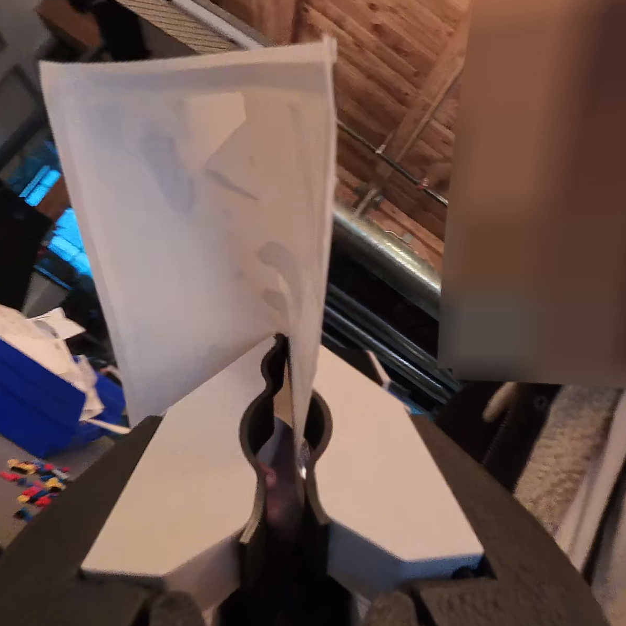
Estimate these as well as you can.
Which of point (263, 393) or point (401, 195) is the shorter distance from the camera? point (263, 393)
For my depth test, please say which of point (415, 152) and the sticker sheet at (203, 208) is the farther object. point (415, 152)
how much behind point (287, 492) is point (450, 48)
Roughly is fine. around 2.6 m
